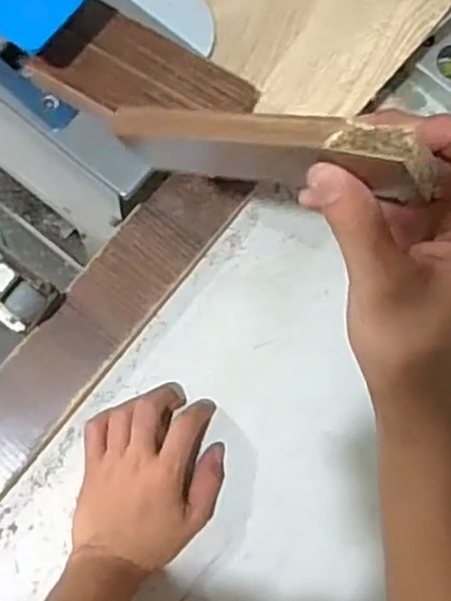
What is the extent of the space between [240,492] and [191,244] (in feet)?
0.704

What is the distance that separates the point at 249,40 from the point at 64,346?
0.298m

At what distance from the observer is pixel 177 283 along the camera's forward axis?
59.7 centimetres

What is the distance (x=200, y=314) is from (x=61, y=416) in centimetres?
14.7

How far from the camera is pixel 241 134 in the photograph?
1.064ft

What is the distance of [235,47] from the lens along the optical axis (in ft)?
1.922

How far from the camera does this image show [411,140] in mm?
283

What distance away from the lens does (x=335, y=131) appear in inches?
11.76

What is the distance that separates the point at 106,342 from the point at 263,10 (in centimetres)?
30.6

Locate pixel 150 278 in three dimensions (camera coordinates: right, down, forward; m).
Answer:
(-0.066, -0.018, 0.593)

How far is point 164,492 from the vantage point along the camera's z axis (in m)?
0.522

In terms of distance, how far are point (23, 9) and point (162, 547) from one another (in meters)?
0.415

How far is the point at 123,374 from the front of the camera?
0.581m

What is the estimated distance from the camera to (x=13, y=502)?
1.818ft

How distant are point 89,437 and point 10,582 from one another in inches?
5.38

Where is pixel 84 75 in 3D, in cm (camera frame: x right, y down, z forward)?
(-11.4, -17.8, 54.7)

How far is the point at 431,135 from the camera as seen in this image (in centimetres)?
29.7

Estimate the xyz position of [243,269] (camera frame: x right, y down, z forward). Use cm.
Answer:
(1.4, -2.6, 60.8)
